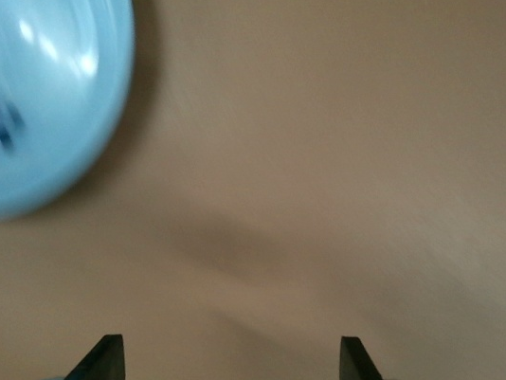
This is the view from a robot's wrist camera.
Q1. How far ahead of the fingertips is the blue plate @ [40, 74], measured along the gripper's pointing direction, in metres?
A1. 0.058 m in the pointing direction.

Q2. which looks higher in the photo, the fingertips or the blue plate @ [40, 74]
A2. In the photo, the blue plate @ [40, 74] appears higher than the fingertips.

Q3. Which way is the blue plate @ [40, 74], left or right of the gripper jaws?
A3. It's left for the blue plate @ [40, 74].

